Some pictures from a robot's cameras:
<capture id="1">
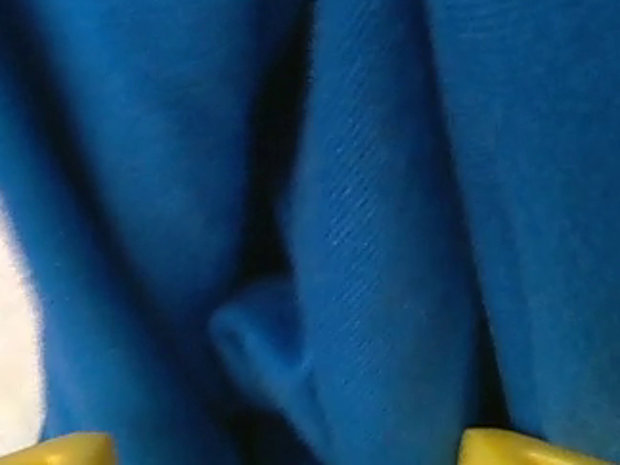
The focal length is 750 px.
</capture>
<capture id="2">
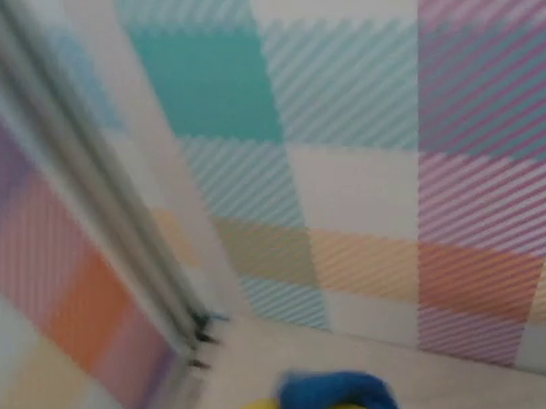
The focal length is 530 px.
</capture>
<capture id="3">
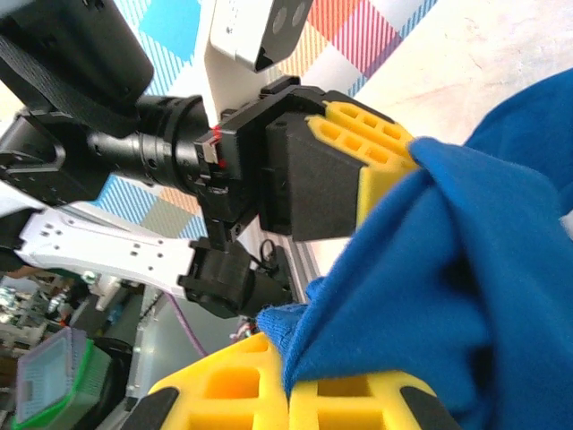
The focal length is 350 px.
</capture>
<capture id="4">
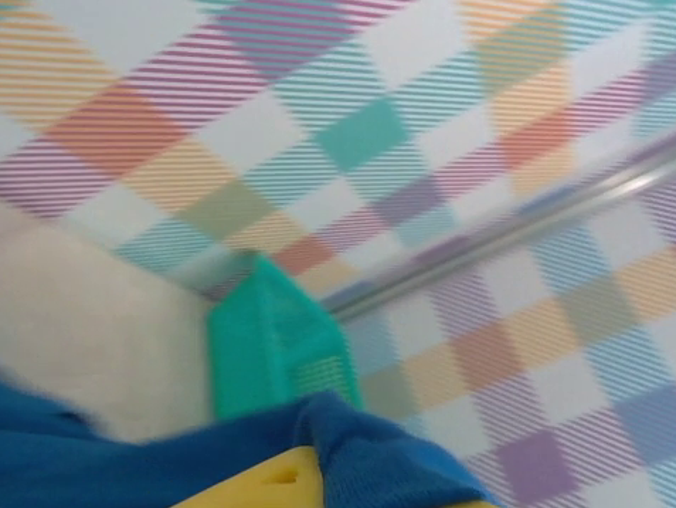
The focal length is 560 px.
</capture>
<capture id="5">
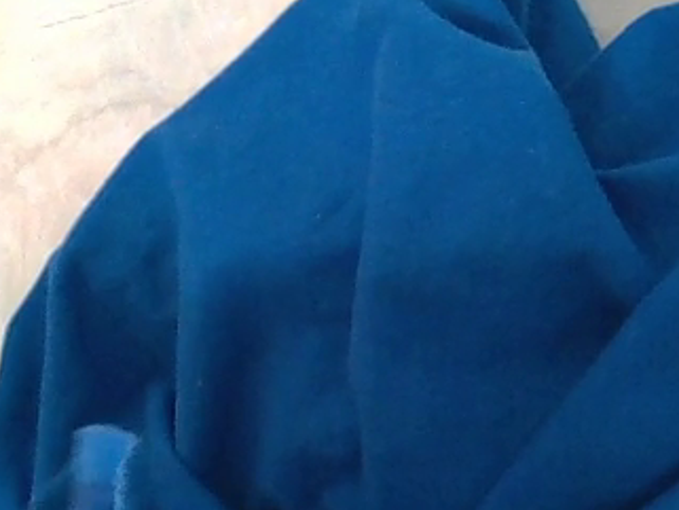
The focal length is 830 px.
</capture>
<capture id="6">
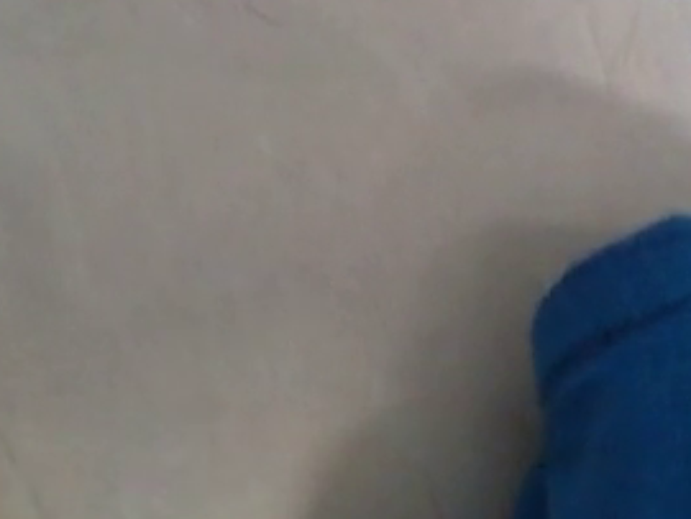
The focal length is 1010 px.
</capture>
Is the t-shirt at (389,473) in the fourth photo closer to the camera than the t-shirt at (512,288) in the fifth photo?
Yes.
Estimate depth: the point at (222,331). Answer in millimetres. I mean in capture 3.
596 millimetres.
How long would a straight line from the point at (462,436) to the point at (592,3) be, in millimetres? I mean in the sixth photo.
59 millimetres.
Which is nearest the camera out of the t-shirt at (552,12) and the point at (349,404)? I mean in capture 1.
The t-shirt at (552,12).
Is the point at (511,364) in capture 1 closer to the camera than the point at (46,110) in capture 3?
Yes.
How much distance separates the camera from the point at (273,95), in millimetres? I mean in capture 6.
114 millimetres.
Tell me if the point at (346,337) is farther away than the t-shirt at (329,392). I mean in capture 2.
Yes.
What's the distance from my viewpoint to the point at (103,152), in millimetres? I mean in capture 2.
419 millimetres.
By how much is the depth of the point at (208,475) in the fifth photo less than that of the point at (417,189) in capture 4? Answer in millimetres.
489 millimetres.
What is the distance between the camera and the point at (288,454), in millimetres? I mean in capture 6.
115 millimetres.
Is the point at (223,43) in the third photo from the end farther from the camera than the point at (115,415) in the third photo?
No.
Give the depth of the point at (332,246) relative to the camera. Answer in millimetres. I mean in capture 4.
782 millimetres.
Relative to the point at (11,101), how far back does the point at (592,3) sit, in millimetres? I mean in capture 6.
27 millimetres.
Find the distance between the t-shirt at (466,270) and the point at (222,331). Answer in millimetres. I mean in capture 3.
556 millimetres.
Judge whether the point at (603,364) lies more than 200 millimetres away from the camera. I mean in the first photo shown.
No.
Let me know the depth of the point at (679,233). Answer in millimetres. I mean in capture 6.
115 millimetres.
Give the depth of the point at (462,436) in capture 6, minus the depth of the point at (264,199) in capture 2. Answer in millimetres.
-284 millimetres.
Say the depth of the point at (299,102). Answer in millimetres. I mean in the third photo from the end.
519 millimetres.
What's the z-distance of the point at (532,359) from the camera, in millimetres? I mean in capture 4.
840 millimetres.
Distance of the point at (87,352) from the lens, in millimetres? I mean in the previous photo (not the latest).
264 millimetres.
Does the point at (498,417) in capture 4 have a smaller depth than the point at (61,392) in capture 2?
No.
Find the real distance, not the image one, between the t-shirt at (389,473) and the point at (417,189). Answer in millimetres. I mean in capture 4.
662 millimetres.
